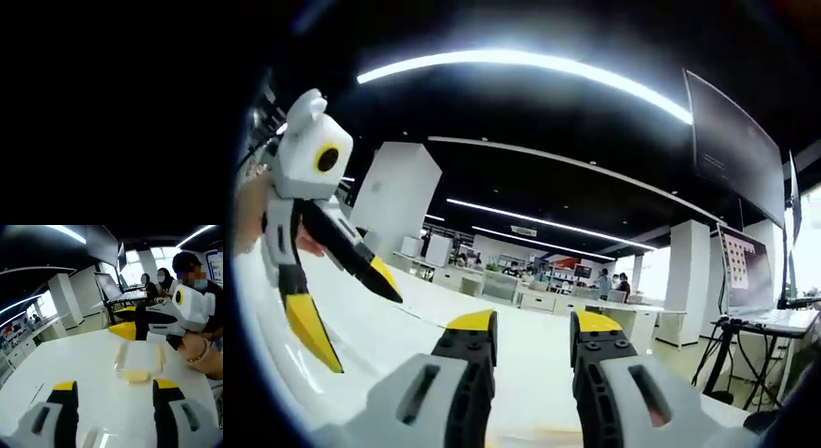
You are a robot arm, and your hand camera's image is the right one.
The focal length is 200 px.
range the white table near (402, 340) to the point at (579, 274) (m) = 4.55
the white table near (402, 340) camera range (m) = 0.26
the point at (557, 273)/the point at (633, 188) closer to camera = point at (633, 188)
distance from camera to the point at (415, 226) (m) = 3.16
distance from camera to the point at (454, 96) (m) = 1.94
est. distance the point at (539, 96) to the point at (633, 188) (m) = 2.23
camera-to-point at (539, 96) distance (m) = 1.86
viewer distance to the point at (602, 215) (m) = 4.21
